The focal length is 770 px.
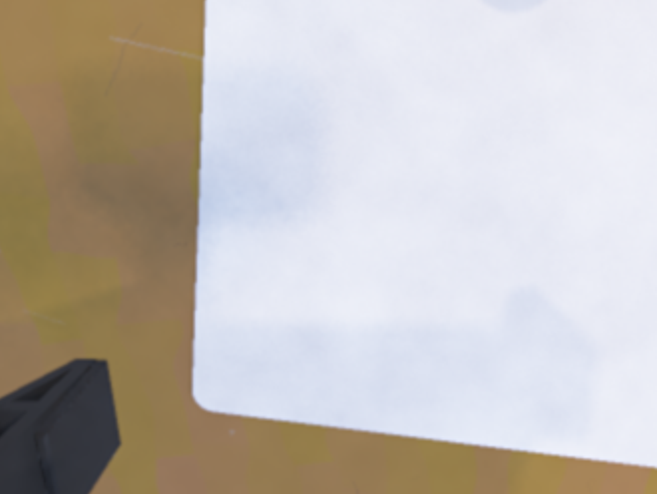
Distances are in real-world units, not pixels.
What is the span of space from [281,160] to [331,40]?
0.041 m

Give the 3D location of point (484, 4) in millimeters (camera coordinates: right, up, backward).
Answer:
(47, 73, -236)

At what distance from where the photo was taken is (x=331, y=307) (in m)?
0.275

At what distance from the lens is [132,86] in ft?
0.843

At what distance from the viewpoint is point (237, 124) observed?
0.842 ft

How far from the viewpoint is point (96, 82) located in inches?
10.15

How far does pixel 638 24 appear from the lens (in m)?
0.233

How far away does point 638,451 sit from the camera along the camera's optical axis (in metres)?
0.283

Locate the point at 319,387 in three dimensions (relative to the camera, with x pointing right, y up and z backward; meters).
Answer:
(-0.003, -0.052, -0.287)

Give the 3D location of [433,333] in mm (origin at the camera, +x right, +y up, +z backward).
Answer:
(38, -31, -275)

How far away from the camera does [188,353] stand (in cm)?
28.8

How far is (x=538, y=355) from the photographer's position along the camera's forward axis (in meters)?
0.273

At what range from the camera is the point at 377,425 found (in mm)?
290
